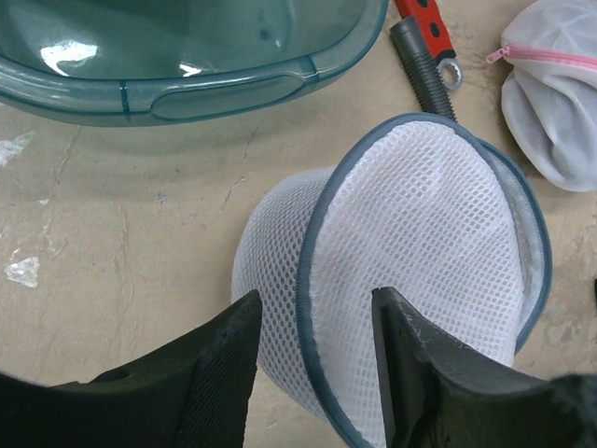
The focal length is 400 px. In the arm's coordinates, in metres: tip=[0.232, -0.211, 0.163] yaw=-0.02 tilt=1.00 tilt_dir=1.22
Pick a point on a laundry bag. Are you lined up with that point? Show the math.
Laundry bag: at (584, 55)
Going straight down, the gripper lands at: (323, 295)
Error right in the picture ~ 0.250 m
Error up in the picture ~ 0.181 m
Picture right, in the arm's axes = (cos(yaw), sin(yaw)) = (cos(-0.02), sin(-0.02)) = (1.000, -0.020)
Picture up, in the arm's axes = (-sin(yaw), cos(yaw)) = (0.020, 1.000)
Move = error right * picture right + error up * picture up = 0.250 * (1.000, -0.020) + 0.181 * (0.020, 1.000) = (0.254, 0.176) m
Goal = tip + move = (0.232, -0.211) + (0.254, 0.176) = (0.486, -0.035) m
Distance to move = sqrt(0.254**2 + 0.176**2) = 0.309 m
Lined up (within 0.02 m)? 0.309 >= 0.02, so no
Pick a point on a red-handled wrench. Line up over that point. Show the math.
Red-handled wrench: at (436, 46)
Going straight down, the gripper lands at: (323, 295)
Error right in the picture ~ 0.167 m
Error up in the picture ~ 0.207 m
Picture right, in the arm's axes = (cos(yaw), sin(yaw)) = (cos(-0.02), sin(-0.02)) = (1.000, -0.020)
Picture up, in the arm's axes = (-sin(yaw), cos(yaw)) = (0.020, 1.000)
Move = error right * picture right + error up * picture up = 0.167 * (1.000, -0.020) + 0.207 * (0.020, 1.000) = (0.171, 0.204) m
Goal = tip + move = (0.232, -0.211) + (0.171, 0.204) = (0.403, -0.007) m
Distance to move = sqrt(0.171**2 + 0.204**2) = 0.266 m
Lined up already (within 0.02 m)? 0.266 >= 0.02, so no
